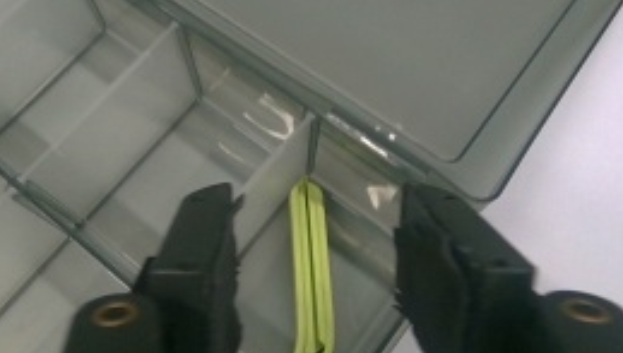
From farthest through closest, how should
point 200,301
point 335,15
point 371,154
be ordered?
point 335,15
point 371,154
point 200,301

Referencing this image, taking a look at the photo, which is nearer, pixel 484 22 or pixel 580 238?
pixel 580 238

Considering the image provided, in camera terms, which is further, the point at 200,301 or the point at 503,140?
the point at 503,140

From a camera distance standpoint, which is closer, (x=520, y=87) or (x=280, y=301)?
(x=280, y=301)

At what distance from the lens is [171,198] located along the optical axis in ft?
0.56

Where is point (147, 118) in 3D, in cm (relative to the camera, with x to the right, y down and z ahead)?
(-5.2, -1.8, 16.3)

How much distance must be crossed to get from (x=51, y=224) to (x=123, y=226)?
24 mm

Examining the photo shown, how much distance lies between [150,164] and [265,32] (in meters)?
0.06

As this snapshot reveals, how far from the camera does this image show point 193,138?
180 mm

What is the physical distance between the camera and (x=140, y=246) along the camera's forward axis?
165 millimetres

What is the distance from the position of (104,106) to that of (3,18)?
5.0cm

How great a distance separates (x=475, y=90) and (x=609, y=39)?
59 mm

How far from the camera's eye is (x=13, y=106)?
17.7 centimetres

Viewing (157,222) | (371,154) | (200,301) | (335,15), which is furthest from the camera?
(335,15)

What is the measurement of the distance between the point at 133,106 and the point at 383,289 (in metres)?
0.09

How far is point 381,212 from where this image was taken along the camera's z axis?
0.559 feet

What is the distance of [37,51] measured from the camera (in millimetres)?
172

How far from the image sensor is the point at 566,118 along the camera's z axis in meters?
0.19

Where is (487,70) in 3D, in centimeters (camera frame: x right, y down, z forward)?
(6.1, -3.7, 18.9)

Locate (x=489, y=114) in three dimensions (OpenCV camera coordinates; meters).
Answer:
(0.058, -0.021, 0.178)

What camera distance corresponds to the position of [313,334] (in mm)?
149

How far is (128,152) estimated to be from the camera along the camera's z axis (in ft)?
0.54

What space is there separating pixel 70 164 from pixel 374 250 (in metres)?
0.10
